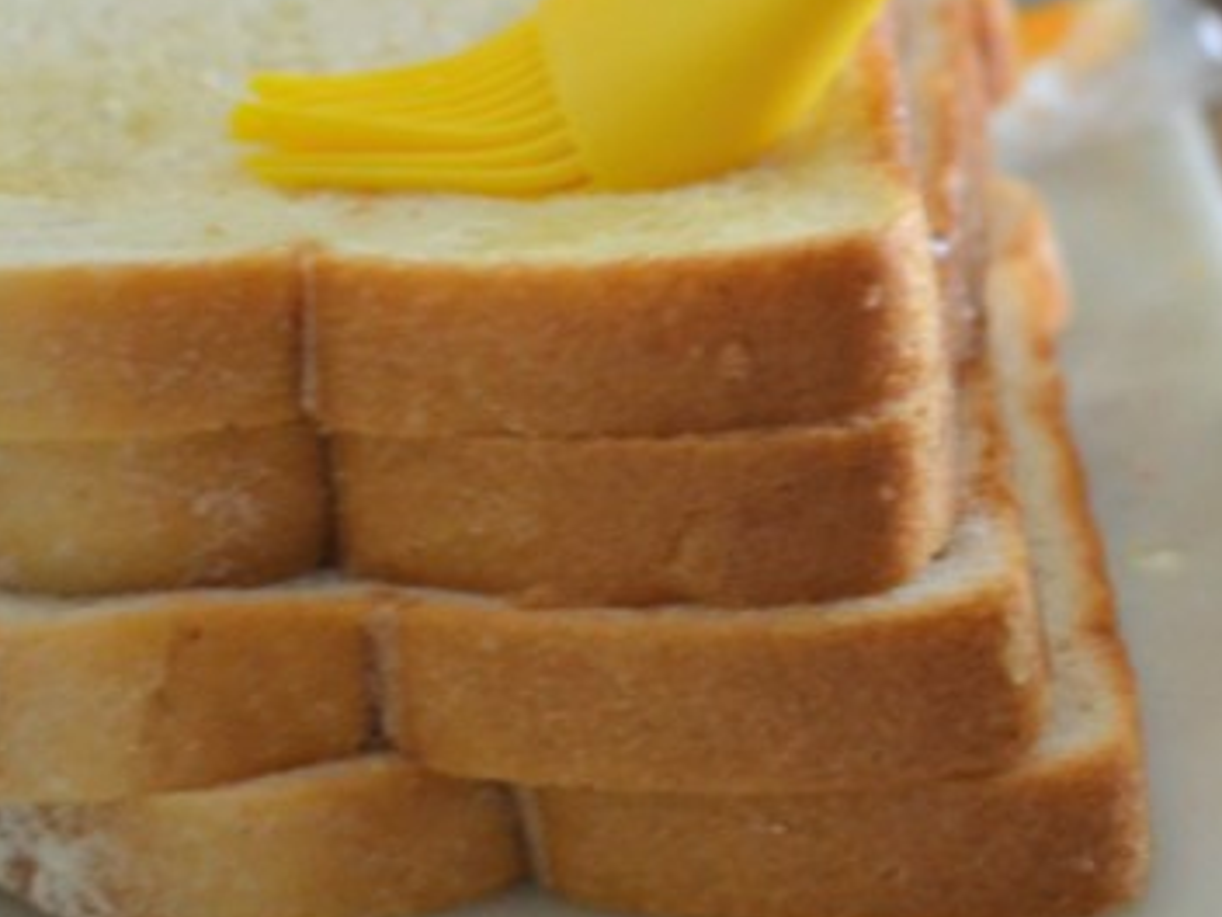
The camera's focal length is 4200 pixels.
The range from the camera to the stack of bread slice at column 397, row 428 is 36.3 centimetres.
